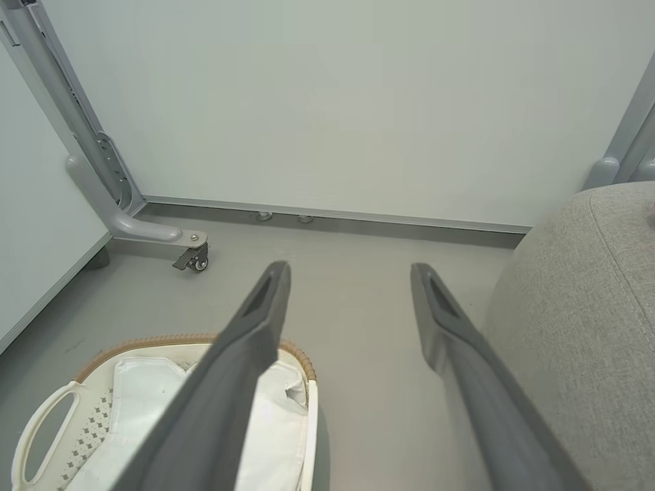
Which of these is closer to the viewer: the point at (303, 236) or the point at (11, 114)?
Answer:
the point at (11, 114)
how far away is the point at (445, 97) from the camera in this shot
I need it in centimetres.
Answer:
~51.3 centimeters
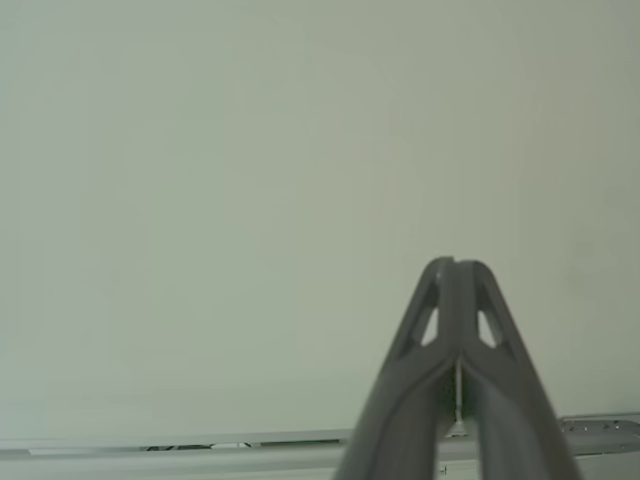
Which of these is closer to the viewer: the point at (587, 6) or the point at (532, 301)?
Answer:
the point at (587, 6)
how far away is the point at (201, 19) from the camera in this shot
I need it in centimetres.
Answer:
~56.1 centimeters
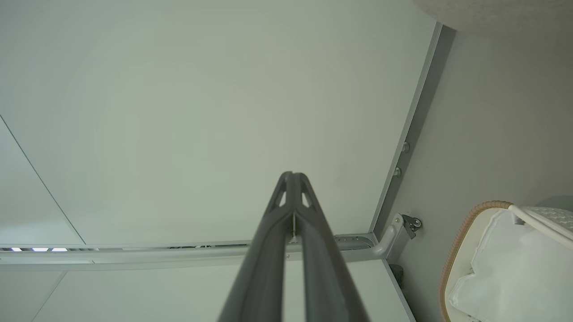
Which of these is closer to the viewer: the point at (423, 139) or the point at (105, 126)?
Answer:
the point at (105, 126)
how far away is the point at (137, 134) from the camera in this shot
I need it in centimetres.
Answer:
~58.2 centimeters
